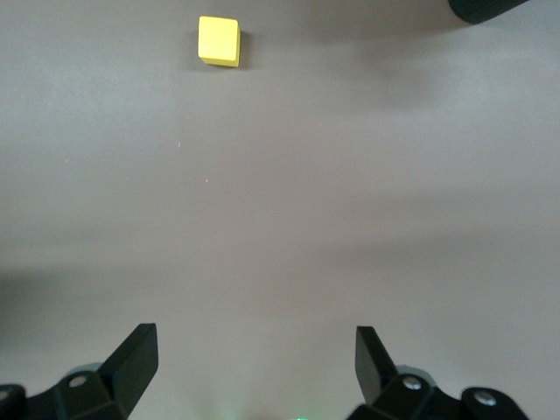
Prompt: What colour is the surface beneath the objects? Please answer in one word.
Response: Grey

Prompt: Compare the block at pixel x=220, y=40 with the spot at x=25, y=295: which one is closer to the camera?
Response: The block at pixel x=220, y=40.

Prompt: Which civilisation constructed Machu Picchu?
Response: Machu Picchu was constructed by the Inca civilisation.

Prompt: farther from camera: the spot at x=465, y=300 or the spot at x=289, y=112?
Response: The spot at x=465, y=300.

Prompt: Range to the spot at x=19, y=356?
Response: 58.8 cm.

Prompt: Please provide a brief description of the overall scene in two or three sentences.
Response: A small yellow block rests on a plain grey surface near the top of the view. Two black gripper fingers extend into the lower corners, and part of a dark object is visible at the upper right edge.

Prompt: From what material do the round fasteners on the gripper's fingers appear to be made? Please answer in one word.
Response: Metal

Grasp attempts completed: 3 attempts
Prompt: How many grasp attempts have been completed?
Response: A total of 3 grasp attempts have been completed.

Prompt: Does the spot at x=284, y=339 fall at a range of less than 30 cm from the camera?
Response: No.

